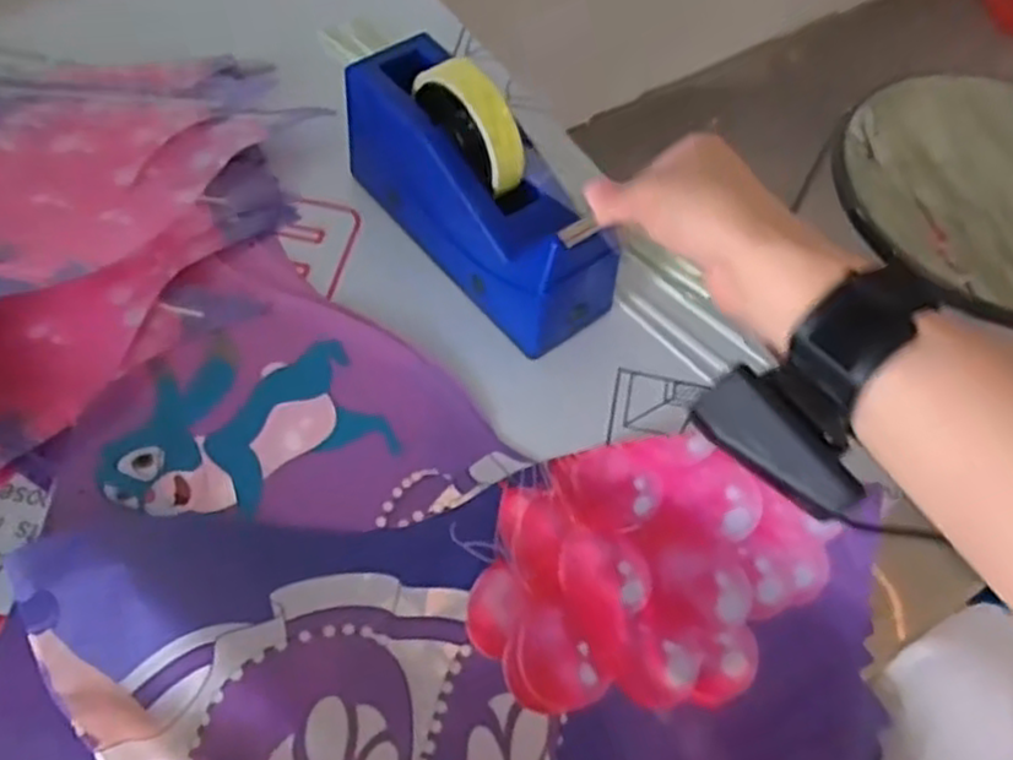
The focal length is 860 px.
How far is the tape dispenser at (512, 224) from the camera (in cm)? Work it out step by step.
Edge pixels: (353, 62), (588, 326)
Real size ≈ 22.0 cm
Size in the image = √((588 − 353)² + (326 − 62)²) = 353 px
Depth = focal length × real size ÷ size in the image = 860 × 22.0 ÷ 353 = 53.6 cm
